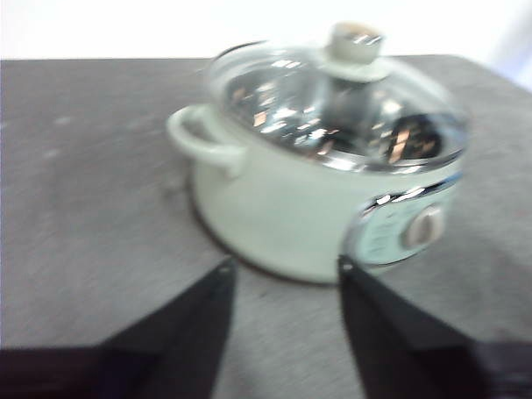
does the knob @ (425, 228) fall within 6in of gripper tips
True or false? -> False.
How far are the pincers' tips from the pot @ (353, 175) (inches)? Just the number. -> 6.0
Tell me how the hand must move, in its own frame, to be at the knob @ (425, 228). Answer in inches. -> right by 4.2, down by 2.5, forward by 6.4
